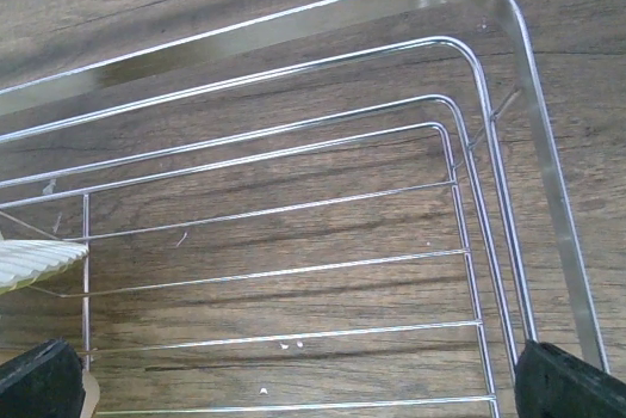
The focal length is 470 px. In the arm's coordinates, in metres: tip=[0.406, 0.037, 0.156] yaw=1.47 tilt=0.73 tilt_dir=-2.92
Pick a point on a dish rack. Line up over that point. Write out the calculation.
Dish rack: at (345, 214)
Spot straight below the gripper: (376, 340)
Gap right in the picture ≈ -0.013 m
Gap up in the picture ≈ 0.063 m
Picture right, in the arm's axes = (cos(yaw), sin(yaw)) = (cos(1.47), sin(1.47)) = (0.101, 0.995)
Picture up, in the arm's axes = (-sin(yaw), cos(yaw)) = (-0.995, 0.101)
Move = gap right * picture right + gap up * picture up = -0.013 * (0.101, 0.995) + 0.063 * (-0.995, 0.101) = (-0.064, -0.007) m
Target = tip + move = (0.406, 0.037) + (-0.064, -0.007) = (0.342, 0.030) m
Distance to move = sqrt((-0.064)^2 + (-0.007)^2) = 0.064 m
Lined up before moving (within 0.02 m)? 0.064 >= 0.02, so no
